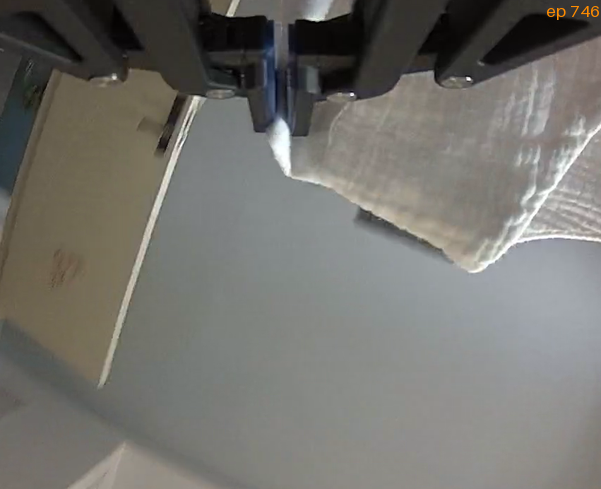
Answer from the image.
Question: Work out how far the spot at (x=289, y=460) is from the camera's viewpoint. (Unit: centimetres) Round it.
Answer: About 220 cm.

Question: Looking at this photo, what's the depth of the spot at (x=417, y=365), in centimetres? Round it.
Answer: About 209 cm.

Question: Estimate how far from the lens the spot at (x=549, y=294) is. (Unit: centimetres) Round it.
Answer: About 197 cm.

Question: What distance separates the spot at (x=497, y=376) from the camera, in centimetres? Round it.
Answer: About 203 cm.

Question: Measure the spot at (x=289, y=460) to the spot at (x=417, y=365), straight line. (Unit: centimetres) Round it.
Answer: About 70 cm.

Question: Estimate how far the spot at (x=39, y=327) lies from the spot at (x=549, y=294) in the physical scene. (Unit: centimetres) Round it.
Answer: About 225 cm.

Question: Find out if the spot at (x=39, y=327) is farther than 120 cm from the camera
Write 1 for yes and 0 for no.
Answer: 1

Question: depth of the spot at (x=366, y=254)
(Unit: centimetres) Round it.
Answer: About 210 cm.

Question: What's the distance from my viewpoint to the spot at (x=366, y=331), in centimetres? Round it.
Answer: About 211 cm.

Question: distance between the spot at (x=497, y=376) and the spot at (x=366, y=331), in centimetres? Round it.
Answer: About 58 cm.

